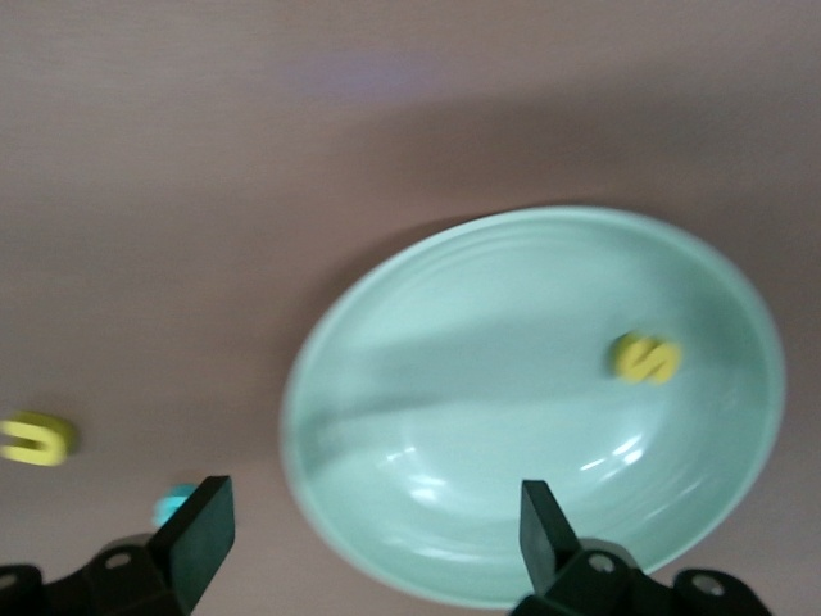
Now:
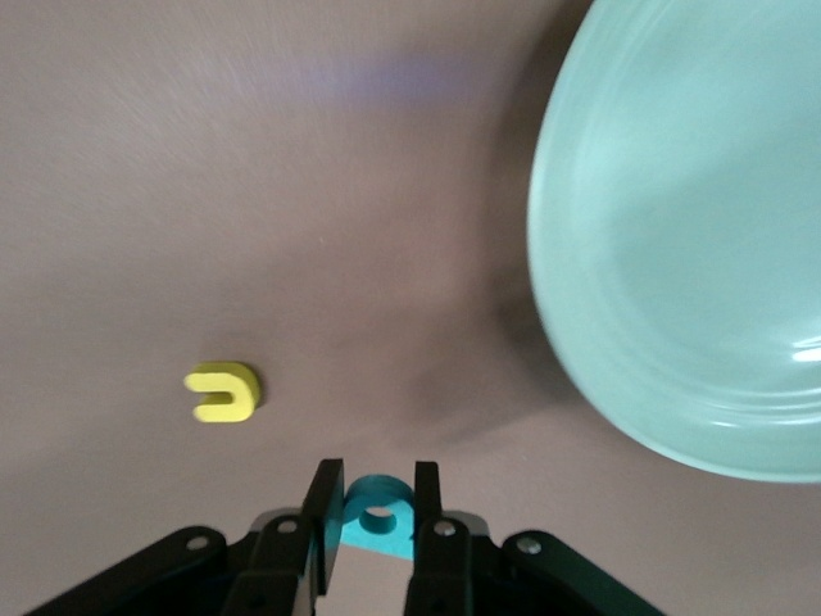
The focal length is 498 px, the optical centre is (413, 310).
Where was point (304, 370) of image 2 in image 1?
[115, 434]
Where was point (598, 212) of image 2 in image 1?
[355, 383]
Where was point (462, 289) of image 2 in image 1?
[253, 405]
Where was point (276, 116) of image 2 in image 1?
[129, 256]
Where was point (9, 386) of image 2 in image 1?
out of view
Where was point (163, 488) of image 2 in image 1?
out of view
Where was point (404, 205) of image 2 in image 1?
[219, 340]
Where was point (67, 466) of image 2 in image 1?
out of view
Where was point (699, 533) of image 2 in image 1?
out of view
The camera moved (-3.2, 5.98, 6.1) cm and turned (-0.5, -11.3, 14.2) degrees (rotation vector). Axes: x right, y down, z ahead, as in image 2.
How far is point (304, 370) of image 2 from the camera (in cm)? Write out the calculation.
Match in image 1: (115, 434)
Lens distortion: small
Corrected for the turn = (115, 434) rotated by (0.5, 11.3, -14.2) degrees = (270, 471)
Disparity in y = 471 - 370 = 101 px
Pixels from centre = 471 - 310 = 161 px
Depth = (focal length * move down - pixels from centre * move ahead) / disparity = (498 * 5.98 - 161 * 6.1) / 101 = (2978.04 - 982.1) / 101 = 1995.94 / 101 = 19.8 cm
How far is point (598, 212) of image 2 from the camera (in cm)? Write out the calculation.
Match in image 1: (355, 383)
Lens distortion: small
Corrected for the turn = (355, 383) rotated by (0.5, 11.3, -14.2) degrees = (472, 378)
Disparity in y = 378 - 212 = 166 px
Pixels from centre = 378 - 310 = 68 px
Depth = (focal length * move down - pixels from centre * move ahead) / disparity = (498 * 5.98 - 68 * 6.1) / 166 = (2978.04 - 414.8) / 166 = 2563.24 / 166 = 15.4 cm
